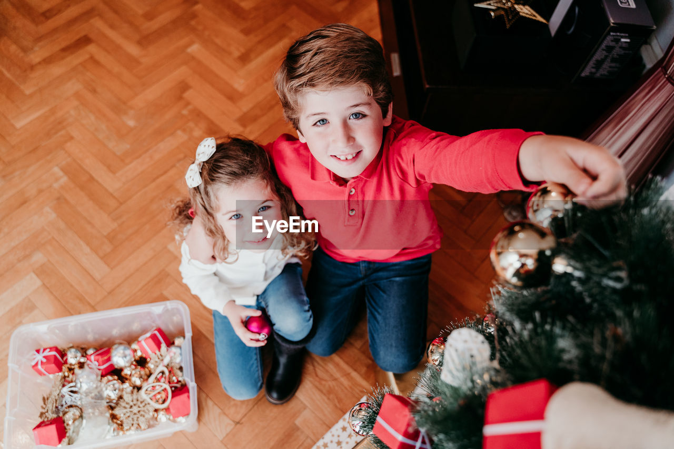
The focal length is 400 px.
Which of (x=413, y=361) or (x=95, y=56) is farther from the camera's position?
(x=95, y=56)

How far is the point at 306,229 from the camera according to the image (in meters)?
0.99

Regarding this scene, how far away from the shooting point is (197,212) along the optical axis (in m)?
0.89

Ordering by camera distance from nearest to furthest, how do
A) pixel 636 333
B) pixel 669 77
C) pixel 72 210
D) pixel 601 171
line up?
1. pixel 636 333
2. pixel 601 171
3. pixel 669 77
4. pixel 72 210

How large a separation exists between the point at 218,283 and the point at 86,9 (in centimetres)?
145

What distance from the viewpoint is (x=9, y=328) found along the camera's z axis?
1.15 metres

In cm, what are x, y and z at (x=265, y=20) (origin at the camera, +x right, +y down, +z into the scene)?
(-30, -85, 165)

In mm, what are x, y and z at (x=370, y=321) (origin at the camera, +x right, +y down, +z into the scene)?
(93, 272, 1108)

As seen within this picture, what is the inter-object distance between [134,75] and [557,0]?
1.46m

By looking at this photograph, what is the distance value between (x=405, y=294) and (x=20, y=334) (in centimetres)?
100

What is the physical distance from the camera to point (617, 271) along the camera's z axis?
11.7 inches

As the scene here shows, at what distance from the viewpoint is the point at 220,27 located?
5.32ft

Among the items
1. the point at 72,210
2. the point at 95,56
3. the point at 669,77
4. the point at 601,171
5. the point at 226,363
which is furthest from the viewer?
the point at 95,56

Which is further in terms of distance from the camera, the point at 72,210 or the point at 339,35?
the point at 72,210

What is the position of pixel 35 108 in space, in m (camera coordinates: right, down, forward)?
(-1.11, -0.42, 1.46)

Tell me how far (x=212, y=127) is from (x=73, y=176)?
0.49 meters

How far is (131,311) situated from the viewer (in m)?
1.08

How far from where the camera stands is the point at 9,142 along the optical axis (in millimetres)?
1397

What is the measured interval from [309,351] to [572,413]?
0.97 m

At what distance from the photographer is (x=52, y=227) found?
4.23ft

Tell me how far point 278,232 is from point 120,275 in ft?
2.05

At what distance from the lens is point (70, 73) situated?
152 cm

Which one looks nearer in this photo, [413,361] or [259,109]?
[413,361]
